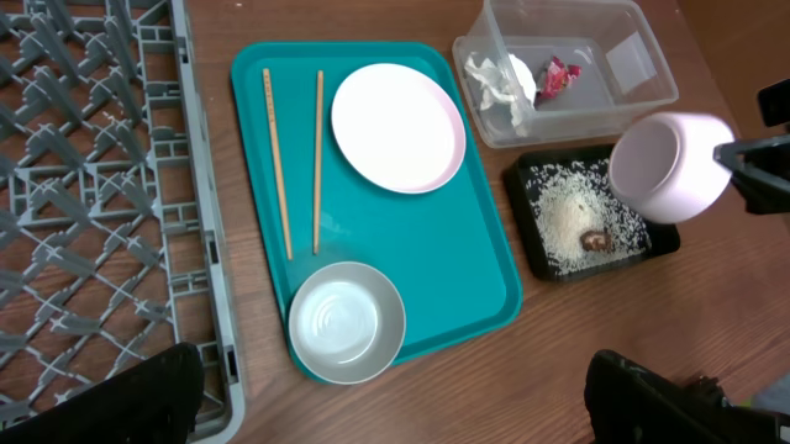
**Question:** Express the location of the cup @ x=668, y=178 relative to the camera as a 3D vector in millimetres, with the axes being x right, y down, z forward.
**Answer:** (262, -43, 383)

